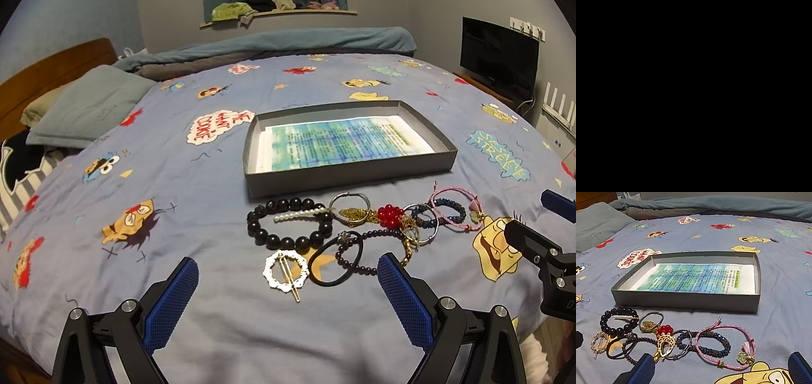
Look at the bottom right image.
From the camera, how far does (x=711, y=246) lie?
570mm

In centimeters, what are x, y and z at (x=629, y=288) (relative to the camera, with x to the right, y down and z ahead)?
(-15.8, -0.3, 38.3)

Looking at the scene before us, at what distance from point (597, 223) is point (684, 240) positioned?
0.760 metres

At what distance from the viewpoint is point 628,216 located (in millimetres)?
1256

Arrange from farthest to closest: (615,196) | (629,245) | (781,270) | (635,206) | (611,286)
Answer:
1. (615,196)
2. (635,206)
3. (629,245)
4. (611,286)
5. (781,270)

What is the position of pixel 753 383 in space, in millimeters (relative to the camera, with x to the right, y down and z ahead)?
(65, 108, 157)

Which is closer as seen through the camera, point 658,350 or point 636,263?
point 658,350

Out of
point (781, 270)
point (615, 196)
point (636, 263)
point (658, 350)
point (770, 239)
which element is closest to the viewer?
point (658, 350)

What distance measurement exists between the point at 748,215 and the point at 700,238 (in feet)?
2.185

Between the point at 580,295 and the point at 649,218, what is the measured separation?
1043mm

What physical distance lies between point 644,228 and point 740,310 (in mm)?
922

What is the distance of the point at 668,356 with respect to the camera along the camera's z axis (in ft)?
0.678

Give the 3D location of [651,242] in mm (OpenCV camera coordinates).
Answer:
(-190, -200, 703)

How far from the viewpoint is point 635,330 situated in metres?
0.265

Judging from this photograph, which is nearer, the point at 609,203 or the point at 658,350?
the point at 658,350

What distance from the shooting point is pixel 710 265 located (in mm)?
430

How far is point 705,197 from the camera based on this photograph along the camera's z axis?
1167 mm

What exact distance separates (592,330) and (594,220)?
102.9 cm

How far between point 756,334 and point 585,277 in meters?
0.573

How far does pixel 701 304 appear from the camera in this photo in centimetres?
27.2

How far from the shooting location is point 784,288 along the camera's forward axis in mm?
305

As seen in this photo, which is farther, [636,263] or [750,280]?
[636,263]

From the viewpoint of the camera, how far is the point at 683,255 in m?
0.447
